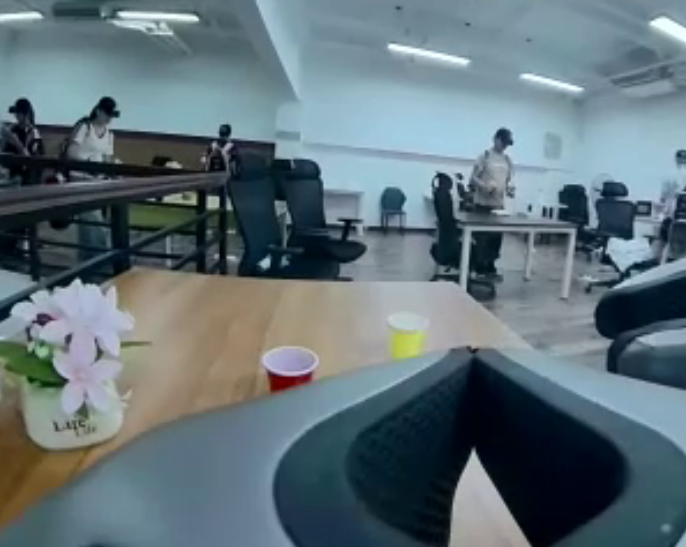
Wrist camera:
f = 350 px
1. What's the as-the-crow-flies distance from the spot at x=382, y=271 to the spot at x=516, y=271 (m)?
In the real scene, the spot at x=382, y=271 and the spot at x=516, y=271 are separated by 1.70 m, point to point.
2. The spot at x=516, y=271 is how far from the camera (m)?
Looking through the camera, the spot at x=516, y=271 is about 4.05 m away.
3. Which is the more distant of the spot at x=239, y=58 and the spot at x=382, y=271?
Looking at the spot at x=239, y=58 and the spot at x=382, y=271, the one further back is the spot at x=239, y=58.
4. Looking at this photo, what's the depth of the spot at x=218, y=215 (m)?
In camera coordinates, the spot at x=218, y=215 has a depth of 2.47 m.
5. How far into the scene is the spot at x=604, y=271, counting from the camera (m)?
The distance from the camera to the spot at x=604, y=271 is 3.32 m.
